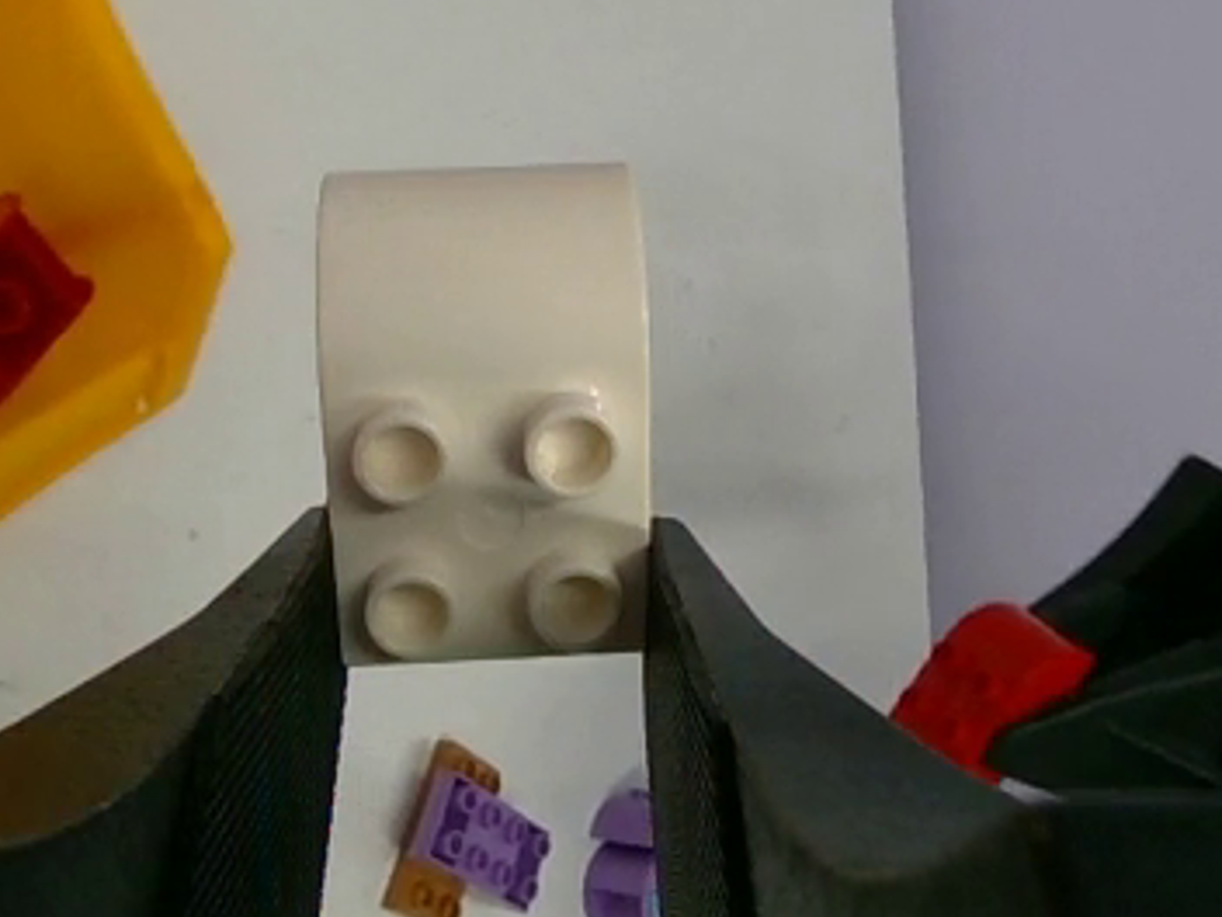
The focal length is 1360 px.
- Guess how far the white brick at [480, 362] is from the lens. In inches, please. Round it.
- The depth is 5 inches.
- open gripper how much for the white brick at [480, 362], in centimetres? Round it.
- Something like 3 centimetres.
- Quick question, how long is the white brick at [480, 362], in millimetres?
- Somewhere around 49 millimetres.
